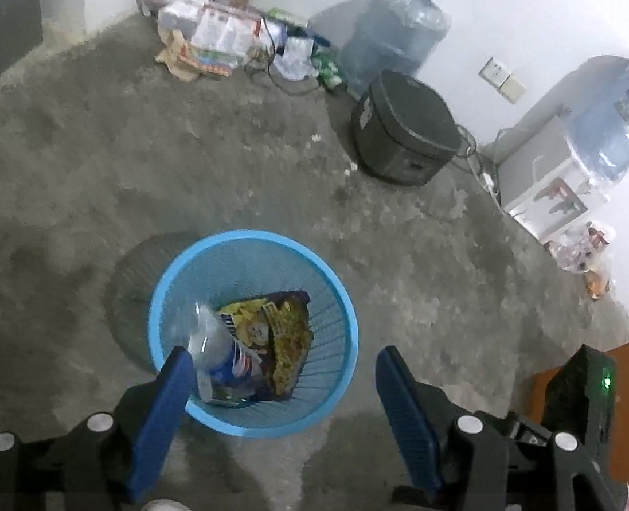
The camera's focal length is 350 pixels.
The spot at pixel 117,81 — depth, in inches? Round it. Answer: Approx. 29 in.
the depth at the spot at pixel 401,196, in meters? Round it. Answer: Approx. 0.93 m.
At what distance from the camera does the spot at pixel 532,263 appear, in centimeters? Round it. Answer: Approx. 111 cm.
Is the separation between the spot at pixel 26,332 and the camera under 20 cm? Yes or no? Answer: No.
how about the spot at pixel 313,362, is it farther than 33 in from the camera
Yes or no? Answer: No.
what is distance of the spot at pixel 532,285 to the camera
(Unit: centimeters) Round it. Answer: Approx. 105 cm.
